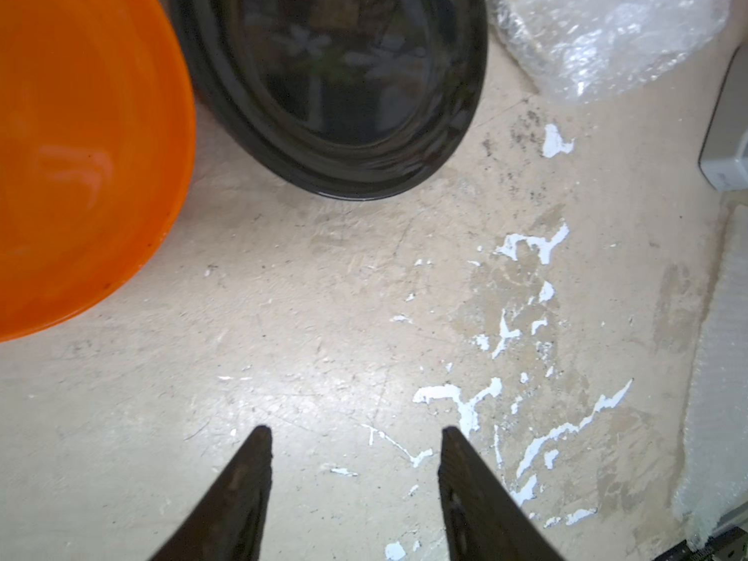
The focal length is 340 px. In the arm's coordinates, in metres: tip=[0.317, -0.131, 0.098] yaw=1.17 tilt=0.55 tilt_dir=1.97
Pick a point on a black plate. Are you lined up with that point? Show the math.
Black plate: at (336, 56)
Going straight down, the gripper lands at: (291, 349)
Offset right in the image ≈ 0.022 m
Offset up in the image ≈ 0.135 m
Image right, in the arm's axes = (cos(yaw), sin(yaw)) = (cos(1.17), sin(1.17)) = (0.390, 0.921)
Image up, in the arm's axes = (-sin(yaw), cos(yaw)) = (-0.921, 0.390)
Move = offset right · image right + offset up · image up = 0.022 · (0.390, 0.921) + 0.135 · (-0.921, 0.390) = (-0.116, 0.073) m
New position = tip + move = (0.317, -0.131) + (-0.116, 0.073) = (0.201, -0.058) m
Distance to move = √((-0.116)² + 0.073²) = 0.137 m
Lined up (within 0.02 m)? 0.137 ≥ 0.02, so no
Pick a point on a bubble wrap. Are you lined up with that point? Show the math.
Bubble wrap: at (603, 25)
Going straight down, the gripper lands at: (291, 349)
Offset right in the image ≈ 0.152 m
Offset up in the image ≈ 0.156 m
Image right, in the arm's axes = (cos(yaw), sin(yaw)) = (cos(1.17), sin(1.17)) = (0.390, 0.921)
Image up, in the arm's axes = (-sin(yaw), cos(yaw)) = (-0.921, 0.390)
Move = offset right · image right + offset up · image up = 0.152 · (0.390, 0.921) + 0.156 · (-0.921, 0.390) = (-0.084, 0.201) m
New position = tip + move = (0.317, -0.131) + (-0.084, 0.201) = (0.233, 0.070) m
Distance to move = √((-0.084)² + 0.201²) = 0.218 m
Lined up (within 0.02 m)? 0.218 ≥ 0.02, so no
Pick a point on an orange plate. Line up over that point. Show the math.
Orange plate: at (36, 106)
Going straight down, the gripper lands at: (291, 349)
Offset right in the image ≈ -0.092 m
Offset up in the image ≈ 0.100 m
Image right, in the arm's axes = (cos(yaw), sin(yaw)) = (cos(1.17), sin(1.17)) = (0.390, 0.921)
Image up, in the arm's axes = (-sin(yaw), cos(yaw)) = (-0.921, 0.390)
Move = offset right · image right + offset up · image up = -0.092 · (0.390, 0.921) + 0.100 · (-0.921, 0.390) = (-0.128, -0.046) m
New position = tip + move = (0.317, -0.131) + (-0.128, -0.046) = (0.189, -0.177) m
Distance to move = √((-0.128)² + (-0.046)²) = 0.136 m
Already lined up (within 0.02 m)? 0.136 ≥ 0.02, so no
